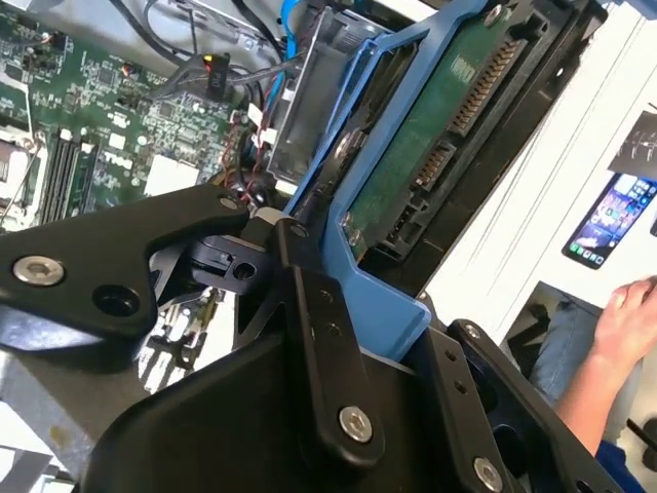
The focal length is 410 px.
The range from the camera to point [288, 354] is 0.08 metres.
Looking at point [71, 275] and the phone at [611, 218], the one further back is the phone at [611, 218].
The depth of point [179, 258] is 0.10 metres.
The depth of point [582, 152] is 0.48 metres.
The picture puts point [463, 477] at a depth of 0.07 metres.
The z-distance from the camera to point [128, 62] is 0.38 metres.
